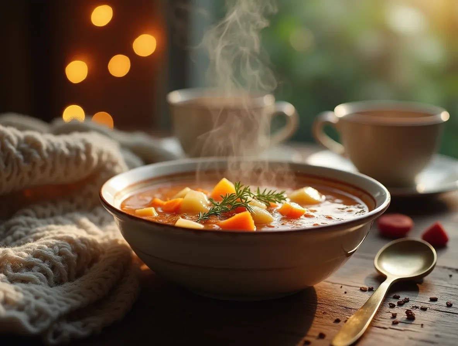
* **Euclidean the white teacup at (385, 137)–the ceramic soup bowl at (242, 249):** 250 mm
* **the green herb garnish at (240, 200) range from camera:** 485 mm
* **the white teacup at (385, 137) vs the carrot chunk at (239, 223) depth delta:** 178 mm
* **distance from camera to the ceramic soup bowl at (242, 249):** 418 mm
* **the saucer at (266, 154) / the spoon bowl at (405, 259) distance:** 229 mm
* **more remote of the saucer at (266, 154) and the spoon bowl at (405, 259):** the saucer
